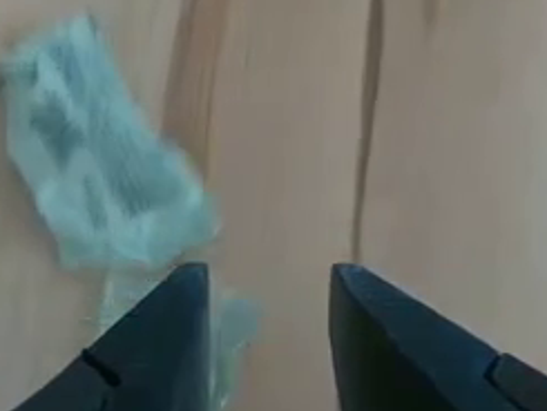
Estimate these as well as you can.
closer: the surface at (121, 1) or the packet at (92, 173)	packet at (92, 173)
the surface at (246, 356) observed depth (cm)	14.3
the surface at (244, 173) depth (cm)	15.3
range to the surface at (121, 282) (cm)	14.2
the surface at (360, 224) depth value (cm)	15.5
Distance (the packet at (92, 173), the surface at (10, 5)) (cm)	4.8
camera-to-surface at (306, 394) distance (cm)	14.3
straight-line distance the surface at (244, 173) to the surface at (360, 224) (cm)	2.7
